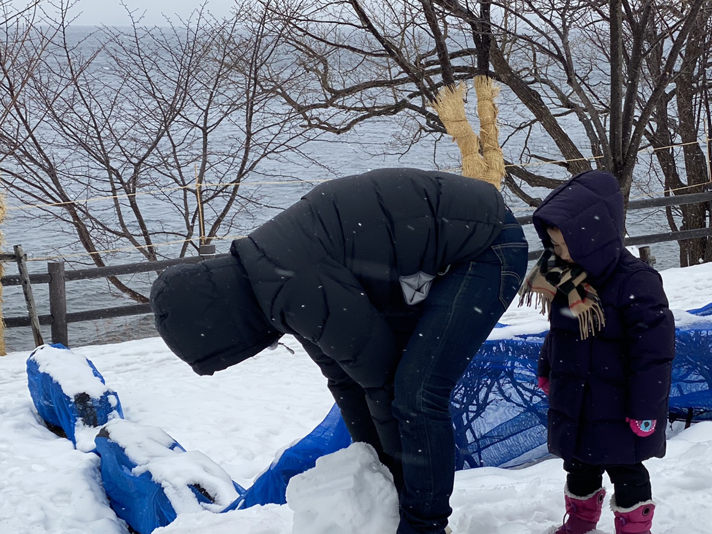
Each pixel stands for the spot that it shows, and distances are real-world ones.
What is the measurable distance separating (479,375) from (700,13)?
22.2 feet

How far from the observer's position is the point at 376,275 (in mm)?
1953

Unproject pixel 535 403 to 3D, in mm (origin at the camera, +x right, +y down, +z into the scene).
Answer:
(756, 578, 3294)

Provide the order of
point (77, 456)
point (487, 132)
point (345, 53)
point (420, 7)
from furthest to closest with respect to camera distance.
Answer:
point (345, 53) > point (420, 7) > point (487, 132) > point (77, 456)

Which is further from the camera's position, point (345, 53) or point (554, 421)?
point (345, 53)

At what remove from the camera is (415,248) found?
6.42ft

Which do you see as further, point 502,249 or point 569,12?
point 569,12

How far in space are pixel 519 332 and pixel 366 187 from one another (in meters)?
1.87

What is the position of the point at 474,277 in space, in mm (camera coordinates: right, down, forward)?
(303, 28, 2021)

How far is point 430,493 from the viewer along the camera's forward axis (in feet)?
6.47

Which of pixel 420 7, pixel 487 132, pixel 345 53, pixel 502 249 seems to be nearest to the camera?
pixel 502 249

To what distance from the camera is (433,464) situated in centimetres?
196

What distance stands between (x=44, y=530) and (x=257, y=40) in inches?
377

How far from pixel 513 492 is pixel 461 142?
5.01 m

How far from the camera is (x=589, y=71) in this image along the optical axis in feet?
40.5

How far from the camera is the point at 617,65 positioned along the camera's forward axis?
809cm

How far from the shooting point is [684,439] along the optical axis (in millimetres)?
3120

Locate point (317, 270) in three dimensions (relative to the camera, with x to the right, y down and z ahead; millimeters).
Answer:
(-88, 10, 1851)

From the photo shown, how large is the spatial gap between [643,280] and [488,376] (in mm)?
1293

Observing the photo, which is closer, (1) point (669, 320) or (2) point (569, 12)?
(1) point (669, 320)

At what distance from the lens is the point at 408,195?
1.98 m

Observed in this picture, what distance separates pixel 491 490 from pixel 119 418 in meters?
2.36

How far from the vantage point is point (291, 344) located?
7.48m
